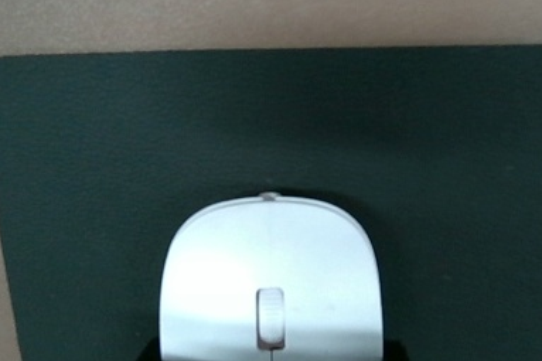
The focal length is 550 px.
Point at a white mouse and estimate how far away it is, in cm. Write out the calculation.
Location: (272, 341)
Edge pixels: (162, 353), (381, 353)
Size in pixels = 381 - 162 = 219 px
Physical size ≈ 5.6 cm
Distance = focal length · physical size / size in pixels = 550 · 5.6 / 219 = 14.1 cm
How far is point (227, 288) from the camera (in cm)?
13.9
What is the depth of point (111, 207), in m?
0.154
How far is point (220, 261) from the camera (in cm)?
13.8
